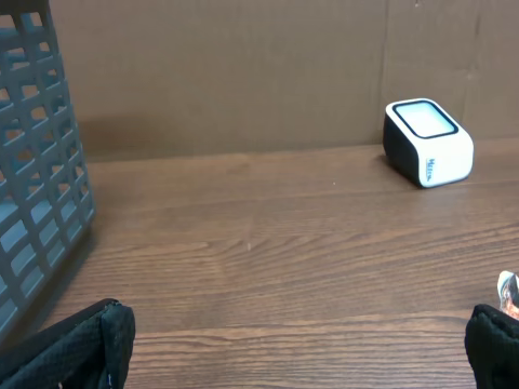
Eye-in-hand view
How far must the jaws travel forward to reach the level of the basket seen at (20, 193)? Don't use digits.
Seventeen centimetres
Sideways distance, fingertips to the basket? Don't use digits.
Twenty-one centimetres to the left
